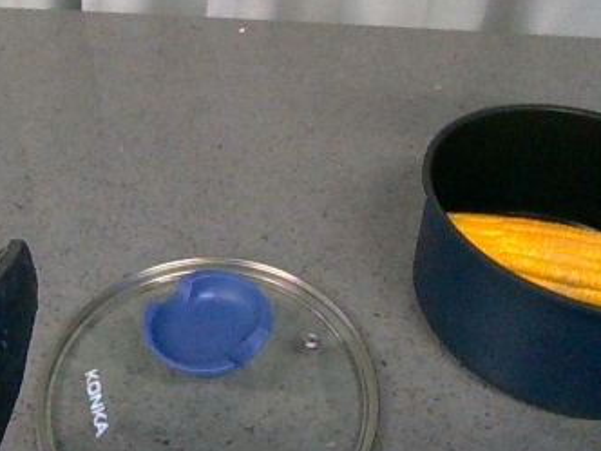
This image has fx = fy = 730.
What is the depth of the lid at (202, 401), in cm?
35.5
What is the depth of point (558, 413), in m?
0.352
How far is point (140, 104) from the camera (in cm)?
60.0
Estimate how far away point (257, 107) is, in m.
0.596
